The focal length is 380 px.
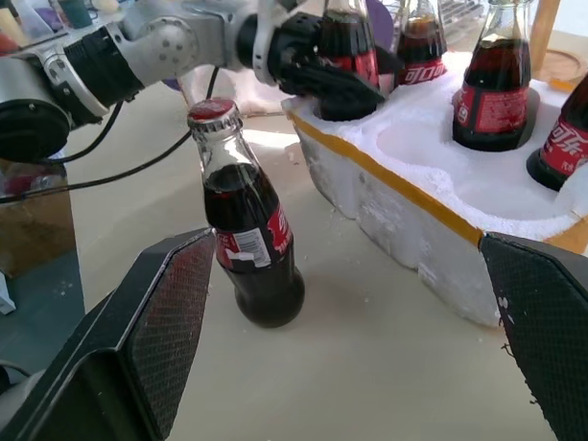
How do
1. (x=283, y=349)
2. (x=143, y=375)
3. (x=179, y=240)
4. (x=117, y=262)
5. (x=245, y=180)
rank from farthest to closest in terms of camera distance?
(x=117, y=262) > (x=283, y=349) > (x=245, y=180) > (x=179, y=240) > (x=143, y=375)

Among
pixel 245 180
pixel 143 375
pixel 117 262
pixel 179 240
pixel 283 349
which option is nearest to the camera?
pixel 143 375

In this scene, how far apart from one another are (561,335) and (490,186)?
0.24 meters

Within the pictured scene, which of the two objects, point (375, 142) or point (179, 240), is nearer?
point (179, 240)

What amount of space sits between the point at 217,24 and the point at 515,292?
33.6 centimetres

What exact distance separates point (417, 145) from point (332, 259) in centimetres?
12.6

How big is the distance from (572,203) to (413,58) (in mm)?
195

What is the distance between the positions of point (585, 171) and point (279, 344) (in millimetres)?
238

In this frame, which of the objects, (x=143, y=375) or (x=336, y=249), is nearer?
(x=143, y=375)

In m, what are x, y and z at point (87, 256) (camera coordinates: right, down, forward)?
(-0.230, 0.040, 0.419)

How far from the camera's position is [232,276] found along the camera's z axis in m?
0.26

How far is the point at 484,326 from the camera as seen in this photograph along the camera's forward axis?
281 millimetres

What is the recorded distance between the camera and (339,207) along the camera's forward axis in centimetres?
37.2

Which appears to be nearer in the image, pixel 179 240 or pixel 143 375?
pixel 143 375

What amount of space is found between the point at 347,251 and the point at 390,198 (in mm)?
92

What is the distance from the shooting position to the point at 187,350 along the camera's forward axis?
0.258ft

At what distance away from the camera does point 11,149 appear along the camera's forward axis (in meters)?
0.31

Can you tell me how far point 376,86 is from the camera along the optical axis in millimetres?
328

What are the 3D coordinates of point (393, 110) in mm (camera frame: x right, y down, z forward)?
(86, -94, 326)

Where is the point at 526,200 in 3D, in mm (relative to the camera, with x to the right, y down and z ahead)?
(161, -14, 262)

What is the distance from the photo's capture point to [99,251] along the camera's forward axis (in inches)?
16.63

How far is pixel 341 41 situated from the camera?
299 mm

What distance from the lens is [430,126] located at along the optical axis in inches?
12.55
